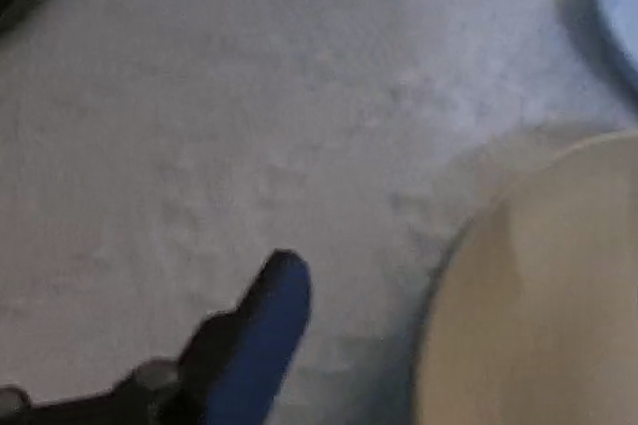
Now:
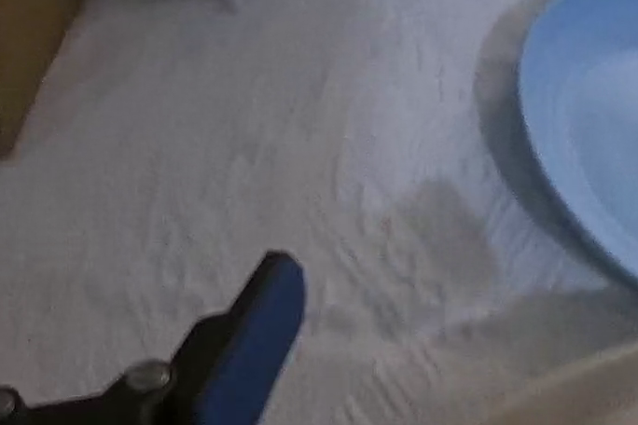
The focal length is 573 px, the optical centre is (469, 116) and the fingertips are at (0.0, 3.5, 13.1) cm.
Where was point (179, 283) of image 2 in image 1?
[309, 52]
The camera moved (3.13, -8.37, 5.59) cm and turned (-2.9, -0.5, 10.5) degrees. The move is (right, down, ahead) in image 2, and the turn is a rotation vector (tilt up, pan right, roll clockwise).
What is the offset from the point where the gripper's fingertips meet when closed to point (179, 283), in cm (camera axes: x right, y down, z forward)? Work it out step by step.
Same point in image 1: (309, 52)
Lens distortion: too large to triangulate
Depth ≈ 17.4 cm
Right of the camera ≈ -10.1 cm
Down from the camera ≈ 5.8 cm
Offset = (right, down, depth) - fingertips = (-10.1, 5.8, 17.4) - (0.0, 3.5, 13.1) = (-10.1, 2.3, 4.3) cm
Would the fingertips close on that exact spot? no
